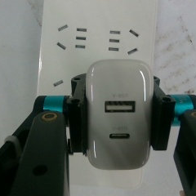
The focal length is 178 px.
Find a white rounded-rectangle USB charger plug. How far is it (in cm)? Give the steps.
Pixel: (119, 113)
Edge pixels: (119, 60), (119, 169)
Apparent size = 169 - 60 = 109 px
Physical size: about 6.0 cm
Depth = focal length * physical size / apparent size = 178 * 6.0 / 109 = 9.8 cm
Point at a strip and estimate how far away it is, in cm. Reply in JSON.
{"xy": [98, 40], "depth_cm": 13.3}
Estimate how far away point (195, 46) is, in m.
0.16
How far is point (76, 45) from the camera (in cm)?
13.3
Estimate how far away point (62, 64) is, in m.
0.13
